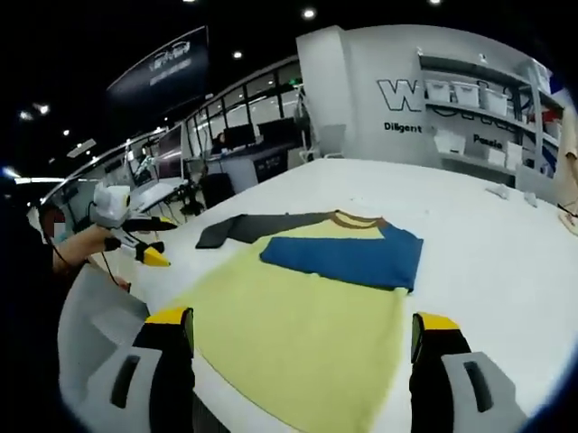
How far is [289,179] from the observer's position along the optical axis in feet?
2.79

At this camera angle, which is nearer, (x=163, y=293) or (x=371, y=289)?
(x=371, y=289)

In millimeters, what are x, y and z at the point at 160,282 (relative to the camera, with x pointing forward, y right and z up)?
(340, -322, -133)

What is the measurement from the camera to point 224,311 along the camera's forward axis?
267 mm

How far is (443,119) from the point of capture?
160.1 centimetres

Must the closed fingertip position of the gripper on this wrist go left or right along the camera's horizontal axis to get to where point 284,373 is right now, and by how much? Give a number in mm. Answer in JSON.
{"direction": "left", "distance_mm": 29}

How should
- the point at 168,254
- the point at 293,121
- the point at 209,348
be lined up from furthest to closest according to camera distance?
the point at 293,121 → the point at 168,254 → the point at 209,348

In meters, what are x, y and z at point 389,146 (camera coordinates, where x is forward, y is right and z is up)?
(2.244, 1.235, 1.084)

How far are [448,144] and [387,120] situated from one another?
0.92 metres

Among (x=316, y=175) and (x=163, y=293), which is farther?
(x=316, y=175)

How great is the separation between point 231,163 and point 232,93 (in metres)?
2.89

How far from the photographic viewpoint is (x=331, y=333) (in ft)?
0.71

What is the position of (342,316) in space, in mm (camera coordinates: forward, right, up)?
(238, 60, -126)

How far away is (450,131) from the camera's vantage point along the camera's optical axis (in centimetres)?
162.2

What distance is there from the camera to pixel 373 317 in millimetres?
225

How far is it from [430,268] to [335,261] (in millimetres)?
179

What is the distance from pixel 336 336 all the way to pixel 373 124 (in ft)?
8.91

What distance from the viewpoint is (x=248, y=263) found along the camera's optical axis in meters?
0.37

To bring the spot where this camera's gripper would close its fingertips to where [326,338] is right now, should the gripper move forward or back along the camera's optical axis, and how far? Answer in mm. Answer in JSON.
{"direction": "forward", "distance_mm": 84}

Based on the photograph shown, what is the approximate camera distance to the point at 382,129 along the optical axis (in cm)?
218.8

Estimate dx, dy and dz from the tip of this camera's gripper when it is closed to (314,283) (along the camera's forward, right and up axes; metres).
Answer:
(0.173, 0.013, -0.040)

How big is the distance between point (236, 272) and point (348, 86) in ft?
8.35

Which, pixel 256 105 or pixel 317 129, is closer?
pixel 317 129

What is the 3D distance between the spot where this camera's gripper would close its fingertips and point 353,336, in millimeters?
131

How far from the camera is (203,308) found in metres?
0.27

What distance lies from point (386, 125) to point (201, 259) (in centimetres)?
264.8

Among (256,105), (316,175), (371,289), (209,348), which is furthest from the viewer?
(256,105)
